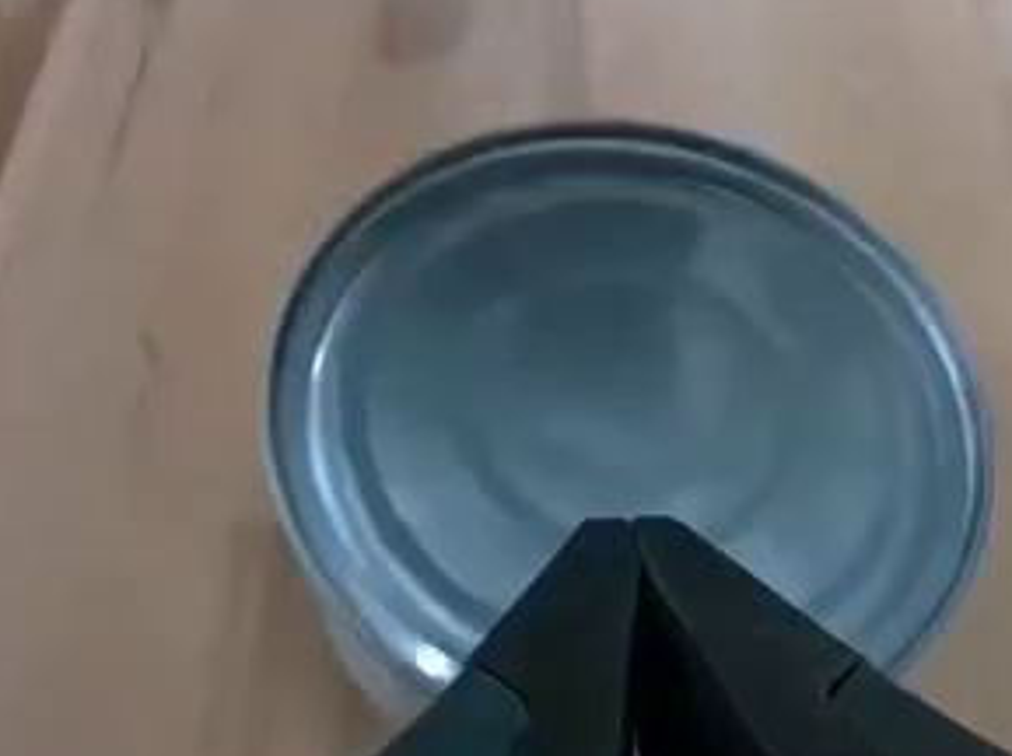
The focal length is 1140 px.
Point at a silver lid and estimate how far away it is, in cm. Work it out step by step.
Position in the image: (611, 330)
Endpoints: (269, 424), (975, 382)
Span in pixels = √((975 − 269)² + (424 − 382)²) = 707 px
Real span ≈ 8.3 cm
Distance = focal length × real span ÷ span in pixels = 1140 × 8.3 ÷ 707 = 13.4 cm
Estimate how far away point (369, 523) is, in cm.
12.4
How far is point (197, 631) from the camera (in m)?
0.147
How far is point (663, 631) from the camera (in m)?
0.084
